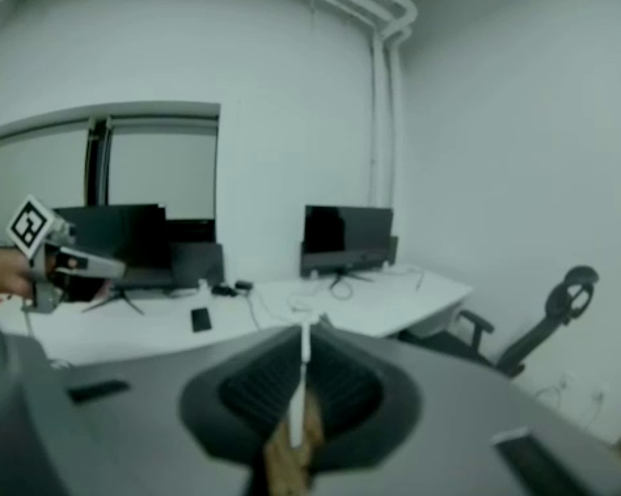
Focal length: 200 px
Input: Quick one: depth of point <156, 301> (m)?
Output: 0.803 meters
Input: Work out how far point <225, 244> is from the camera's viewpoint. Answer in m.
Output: 1.066 meters
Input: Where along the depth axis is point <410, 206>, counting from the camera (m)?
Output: 1.578 meters
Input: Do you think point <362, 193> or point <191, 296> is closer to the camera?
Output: point <191, 296>
